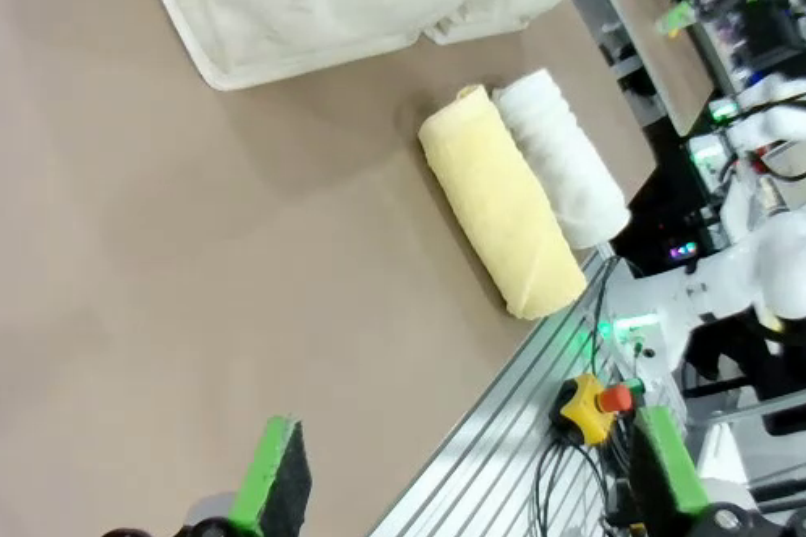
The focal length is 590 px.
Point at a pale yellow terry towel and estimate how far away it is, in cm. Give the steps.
Location: (496, 194)
Edges: (445, 107), (558, 309)
Span in the image = √((558 - 445)² + (309 - 107)²) = 231 px
Actual span ≈ 20.8 cm
Depth = focal length × actual span / span in the image = 590 × 20.8 / 231 = 53.1 cm
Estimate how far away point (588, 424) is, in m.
0.801
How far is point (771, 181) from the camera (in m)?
2.619
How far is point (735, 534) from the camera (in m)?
0.093
